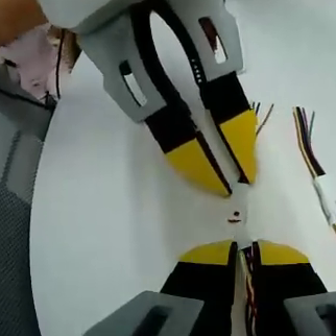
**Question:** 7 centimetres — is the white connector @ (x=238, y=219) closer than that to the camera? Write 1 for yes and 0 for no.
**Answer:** 0

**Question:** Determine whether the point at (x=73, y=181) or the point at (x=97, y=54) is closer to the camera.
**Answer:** the point at (x=97, y=54)

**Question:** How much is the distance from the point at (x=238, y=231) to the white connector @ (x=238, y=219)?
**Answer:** 0.8 centimetres

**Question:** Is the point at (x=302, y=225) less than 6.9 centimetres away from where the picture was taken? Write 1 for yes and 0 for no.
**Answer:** 0

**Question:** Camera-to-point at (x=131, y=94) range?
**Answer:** 11.6 centimetres

